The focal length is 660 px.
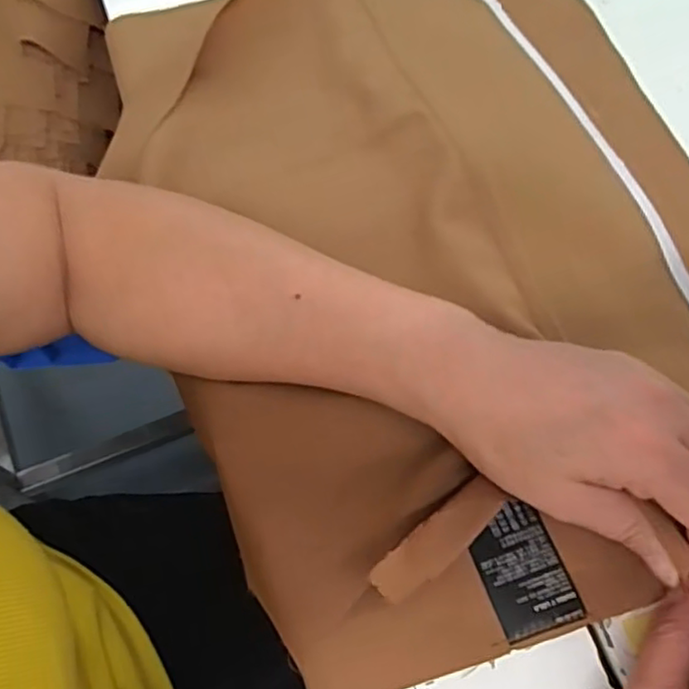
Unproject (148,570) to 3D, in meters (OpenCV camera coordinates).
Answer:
(-0.137, 0.159, 0.440)

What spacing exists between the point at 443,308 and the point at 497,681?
0.15 m

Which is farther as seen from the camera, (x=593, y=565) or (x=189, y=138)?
(x=189, y=138)

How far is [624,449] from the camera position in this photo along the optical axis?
0.22 m

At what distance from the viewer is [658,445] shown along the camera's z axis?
0.22 meters

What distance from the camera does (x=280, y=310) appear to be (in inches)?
10.66

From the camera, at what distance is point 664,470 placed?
0.720 feet

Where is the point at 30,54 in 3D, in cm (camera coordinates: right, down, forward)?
(-20.4, -18.5, 44.7)

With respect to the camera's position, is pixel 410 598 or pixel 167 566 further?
pixel 167 566

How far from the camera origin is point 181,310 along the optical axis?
28.0 centimetres

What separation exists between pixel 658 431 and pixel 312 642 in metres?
0.16

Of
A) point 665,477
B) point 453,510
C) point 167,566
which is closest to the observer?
point 665,477

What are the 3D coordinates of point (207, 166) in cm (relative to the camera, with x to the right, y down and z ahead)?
(-7.5, -9.4, 37.1)

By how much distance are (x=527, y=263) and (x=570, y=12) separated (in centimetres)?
18.5

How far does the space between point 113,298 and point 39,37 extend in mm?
264

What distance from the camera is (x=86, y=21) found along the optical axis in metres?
0.48

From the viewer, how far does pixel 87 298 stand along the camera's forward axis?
0.29 meters

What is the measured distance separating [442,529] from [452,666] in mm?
56

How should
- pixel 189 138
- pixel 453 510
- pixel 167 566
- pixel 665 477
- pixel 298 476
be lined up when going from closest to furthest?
pixel 665 477 → pixel 453 510 → pixel 298 476 → pixel 189 138 → pixel 167 566

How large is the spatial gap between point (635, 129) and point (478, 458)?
0.740 ft

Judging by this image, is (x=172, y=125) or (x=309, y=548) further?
(x=172, y=125)

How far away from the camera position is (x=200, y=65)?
1.309ft

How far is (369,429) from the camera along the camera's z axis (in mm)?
300
